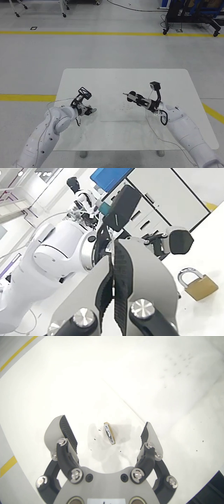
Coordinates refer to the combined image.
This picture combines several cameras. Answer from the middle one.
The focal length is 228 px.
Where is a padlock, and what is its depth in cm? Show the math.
Location: (198, 284)
Endpoints: (186, 292), (204, 274)
Size in the image = sqrt((204 - 186)^2 + (292 - 274)^2) = 25 px
Physical size: about 4.2 cm
Depth = focal length * physical size / size in the image = 228 * 4.2 / 25 = 38.3 cm
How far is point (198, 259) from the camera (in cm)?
47.6
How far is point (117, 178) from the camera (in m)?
2.381
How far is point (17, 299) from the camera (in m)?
0.502
